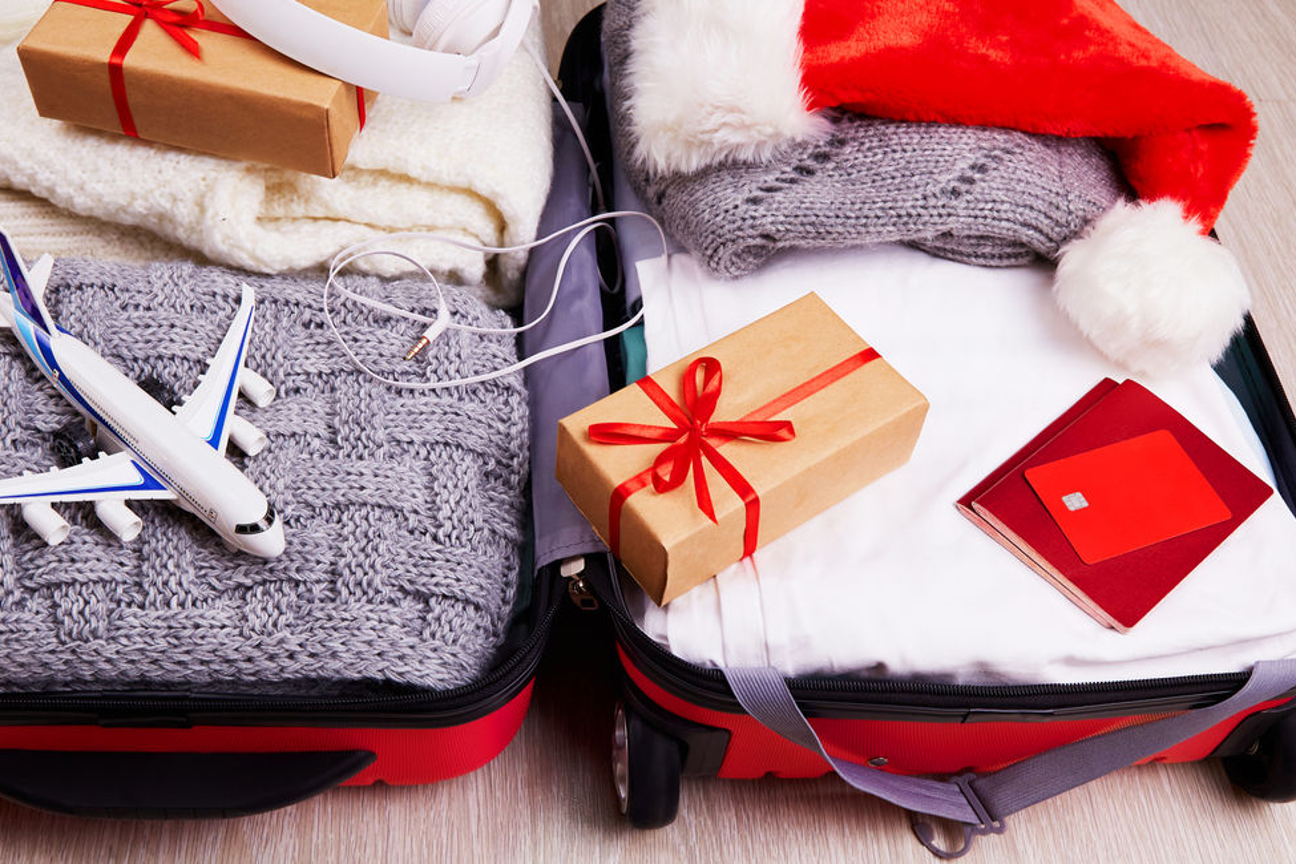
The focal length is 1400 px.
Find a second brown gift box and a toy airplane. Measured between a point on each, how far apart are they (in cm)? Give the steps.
Second brown gift box: pixel (735, 440), depth ≈ 68.7 cm
Toy airplane: pixel (126, 427), depth ≈ 68.8 cm
Gap in the image plane ≈ 29.9 cm
Depth gap = 68.8 - 68.7 = 0.1 cm
Distance = √(gap in the image plane² + depth gap²) = √(29.9² + 0.1²) = 29.9 cm
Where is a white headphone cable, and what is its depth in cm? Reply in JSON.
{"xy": [465, 245], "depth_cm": 82.4}
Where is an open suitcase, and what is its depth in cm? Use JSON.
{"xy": [137, 723], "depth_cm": 70.5}
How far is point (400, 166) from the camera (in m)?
0.80
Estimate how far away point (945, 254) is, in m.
0.82
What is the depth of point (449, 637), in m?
0.70
